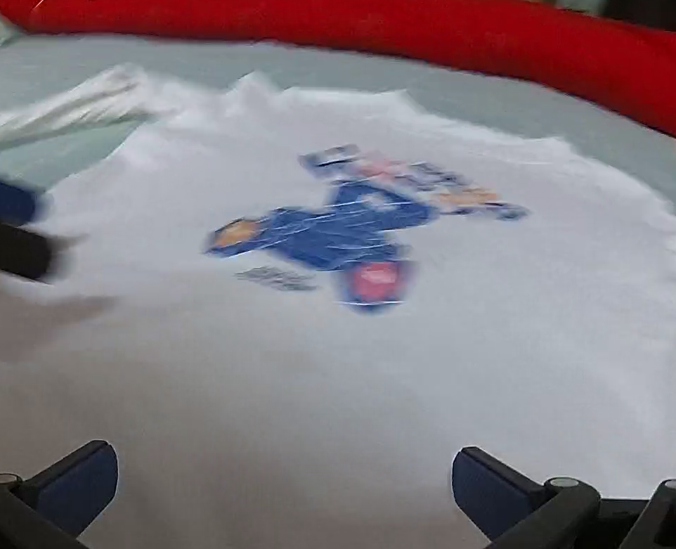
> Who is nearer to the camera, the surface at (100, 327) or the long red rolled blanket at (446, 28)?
Closer: the surface at (100, 327)
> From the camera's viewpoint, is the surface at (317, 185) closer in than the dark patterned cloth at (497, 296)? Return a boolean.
I don't see any dark patterned cloth in this image.
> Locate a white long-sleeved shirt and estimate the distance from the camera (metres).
(306, 379), 0.20 metres
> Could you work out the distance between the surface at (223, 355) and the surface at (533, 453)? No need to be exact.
Just about 0.13 metres.
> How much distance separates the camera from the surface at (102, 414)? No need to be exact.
About 0.18 metres.
